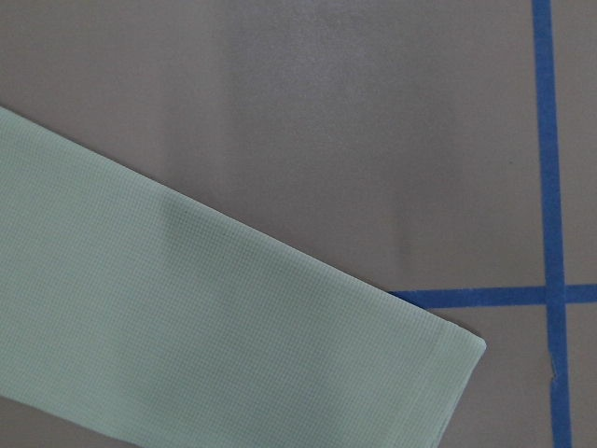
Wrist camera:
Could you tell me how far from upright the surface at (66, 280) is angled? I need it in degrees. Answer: 90
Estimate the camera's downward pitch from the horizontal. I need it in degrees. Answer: 87
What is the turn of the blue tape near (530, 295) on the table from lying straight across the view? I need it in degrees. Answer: 2
